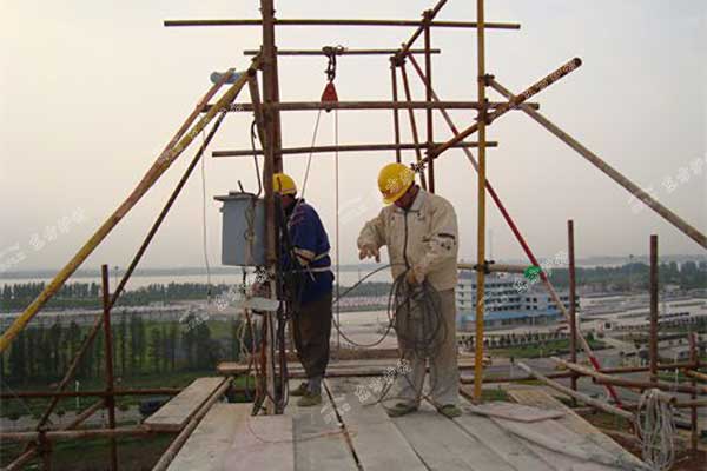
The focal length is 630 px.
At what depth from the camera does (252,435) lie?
3963 mm

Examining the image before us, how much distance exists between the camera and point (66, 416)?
31.7 m

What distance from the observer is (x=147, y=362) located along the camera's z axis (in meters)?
38.4

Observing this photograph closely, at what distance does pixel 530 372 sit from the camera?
5.06 m

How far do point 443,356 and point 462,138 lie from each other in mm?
1919

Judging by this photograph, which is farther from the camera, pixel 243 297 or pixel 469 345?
pixel 469 345

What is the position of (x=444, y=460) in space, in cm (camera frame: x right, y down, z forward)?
(51, 125, 352)

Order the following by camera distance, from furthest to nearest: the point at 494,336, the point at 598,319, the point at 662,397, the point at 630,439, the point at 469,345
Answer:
the point at 494,336 > the point at 598,319 > the point at 469,345 > the point at 630,439 > the point at 662,397

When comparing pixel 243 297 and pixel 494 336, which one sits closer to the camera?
pixel 243 297

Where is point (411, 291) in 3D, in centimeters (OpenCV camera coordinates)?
(44, 42, 473)

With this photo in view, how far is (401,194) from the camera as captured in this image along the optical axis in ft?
15.3

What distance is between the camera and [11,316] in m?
7.06

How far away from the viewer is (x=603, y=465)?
3312 millimetres

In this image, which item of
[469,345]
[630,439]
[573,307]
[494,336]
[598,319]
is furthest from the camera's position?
[494,336]

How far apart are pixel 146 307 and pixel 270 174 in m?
32.6

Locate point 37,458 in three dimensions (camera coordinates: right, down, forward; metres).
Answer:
(-2.89, 2.04, 5.79)

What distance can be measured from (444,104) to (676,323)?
1601cm

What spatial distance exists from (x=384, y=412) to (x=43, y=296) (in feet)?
8.13

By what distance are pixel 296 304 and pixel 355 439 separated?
4.43 ft

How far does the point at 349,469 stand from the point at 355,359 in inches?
158

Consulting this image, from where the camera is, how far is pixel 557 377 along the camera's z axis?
6961 millimetres

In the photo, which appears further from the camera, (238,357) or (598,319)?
(598,319)

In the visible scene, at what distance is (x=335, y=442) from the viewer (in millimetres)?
3938
